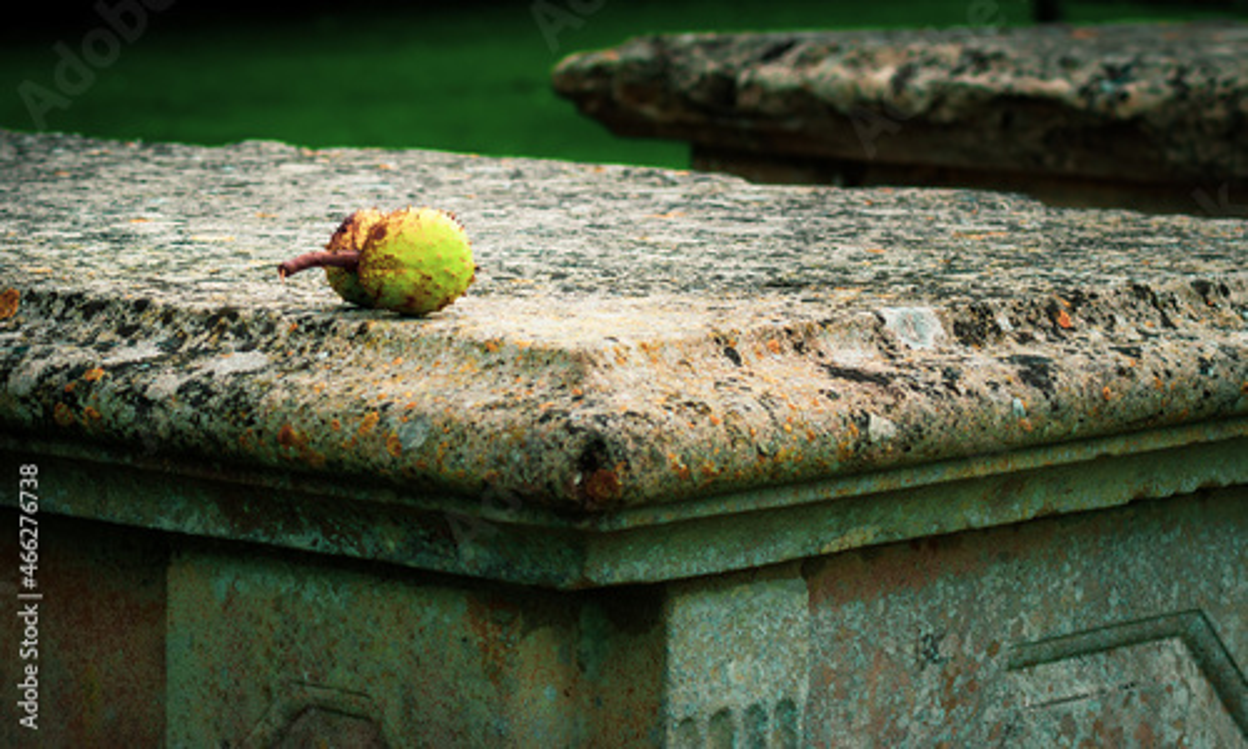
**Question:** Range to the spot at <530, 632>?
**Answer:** Somewhere near 76.7cm.

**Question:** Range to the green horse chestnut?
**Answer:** Somewhere near 79.6cm.

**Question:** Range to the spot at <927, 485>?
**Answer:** Somewhere near 79.1cm.

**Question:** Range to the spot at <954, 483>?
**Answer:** Somewhere near 80.0cm.

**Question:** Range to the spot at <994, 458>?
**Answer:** Somewhere near 79.1cm.

